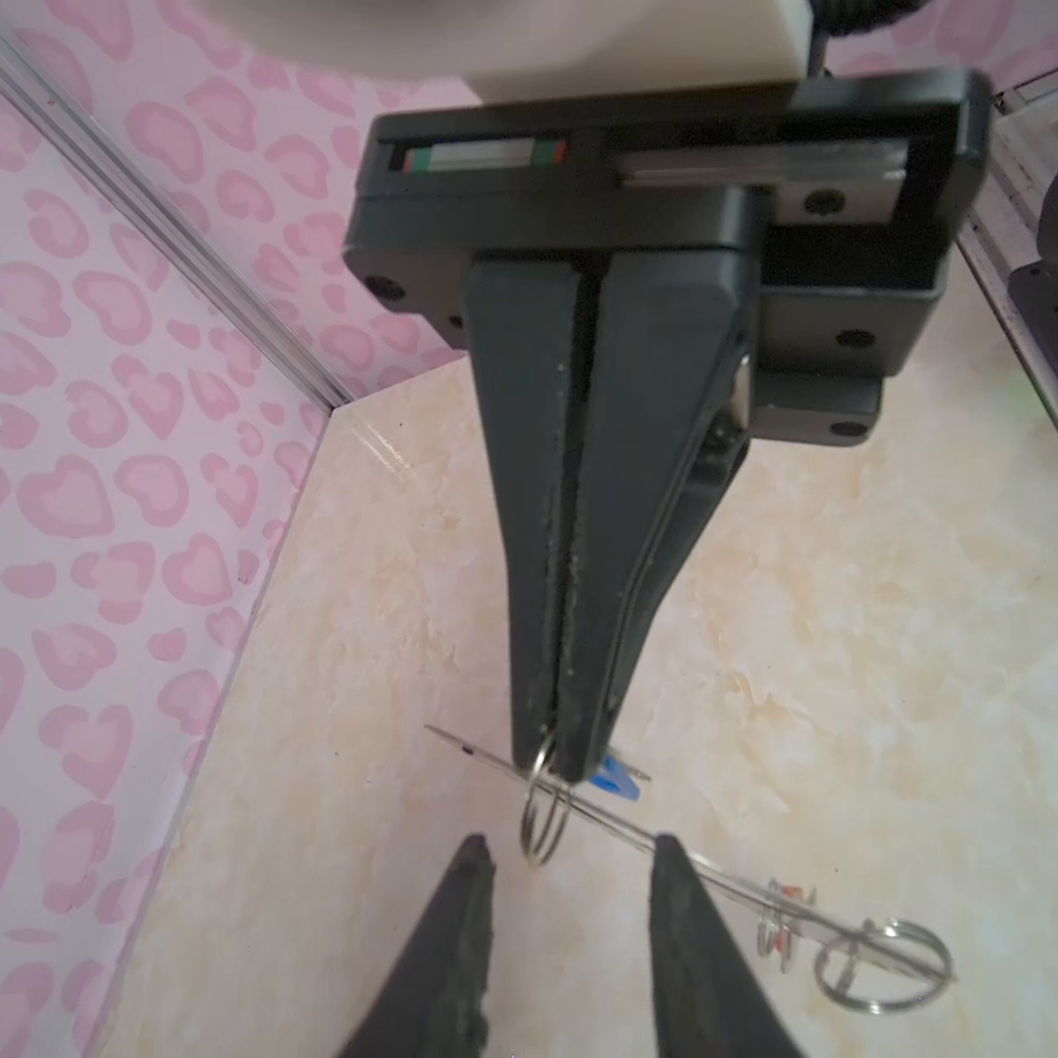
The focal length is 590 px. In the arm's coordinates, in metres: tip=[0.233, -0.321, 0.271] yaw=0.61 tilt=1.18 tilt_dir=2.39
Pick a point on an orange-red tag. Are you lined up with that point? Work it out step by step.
Orange-red tag: at (780, 942)
Spot straight below the gripper: (810, 970)
Gap right in the image ≈ -0.011 m
Gap up in the image ≈ 0.011 m
Image right, in the arm's axes = (cos(yaw), sin(yaw)) = (cos(0.61), sin(0.61)) = (0.820, 0.573)
Image up, in the arm's axes = (-sin(yaw), cos(yaw)) = (-0.573, 0.820)
Move = gap right × image right + gap up × image up = -0.011 × (0.820, 0.573) + 0.011 × (-0.573, 0.820) = (-0.015, 0.003) m
Target = tip + move = (0.233, -0.321) + (-0.015, 0.003) = (0.218, -0.318) m
Distance to move = √((-0.015)² + 0.003²) = 0.015 m
Lined up (within 0.02 m)? 0.015 < 0.02, so yes
